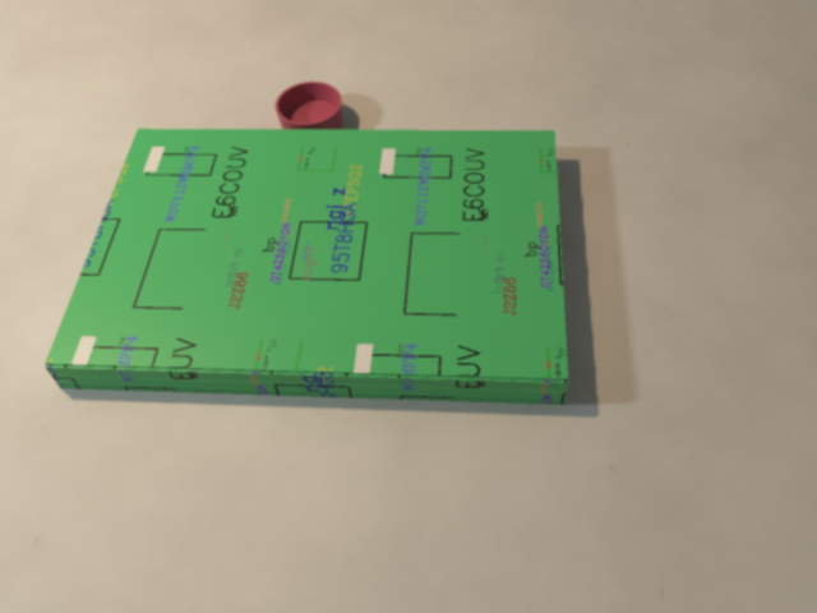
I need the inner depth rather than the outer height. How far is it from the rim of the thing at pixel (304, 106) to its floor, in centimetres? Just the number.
0.9
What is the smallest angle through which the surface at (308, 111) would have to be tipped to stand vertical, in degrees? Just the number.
90
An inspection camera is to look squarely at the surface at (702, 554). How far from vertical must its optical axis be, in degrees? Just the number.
0
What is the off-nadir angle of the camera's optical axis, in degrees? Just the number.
37
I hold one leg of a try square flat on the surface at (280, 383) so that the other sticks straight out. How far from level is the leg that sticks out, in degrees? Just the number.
0
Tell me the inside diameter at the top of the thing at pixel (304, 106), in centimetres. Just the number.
2.8
